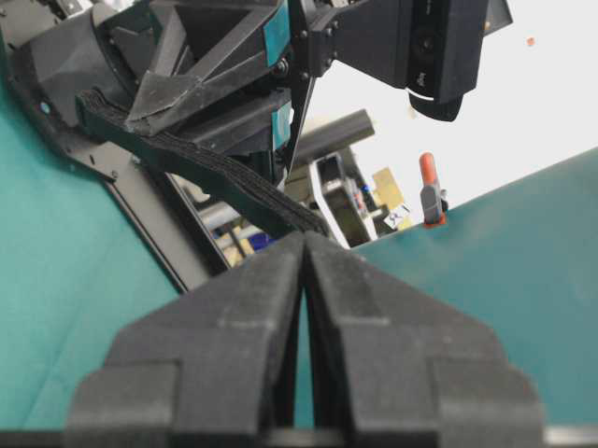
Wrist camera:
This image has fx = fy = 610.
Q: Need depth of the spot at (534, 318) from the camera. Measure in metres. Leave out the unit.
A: 0.640
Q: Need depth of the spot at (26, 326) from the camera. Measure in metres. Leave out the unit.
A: 0.456
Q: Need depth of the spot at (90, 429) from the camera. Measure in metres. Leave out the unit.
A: 0.065
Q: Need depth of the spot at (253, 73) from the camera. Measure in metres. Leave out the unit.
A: 0.286
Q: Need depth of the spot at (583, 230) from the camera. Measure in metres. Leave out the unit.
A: 0.715
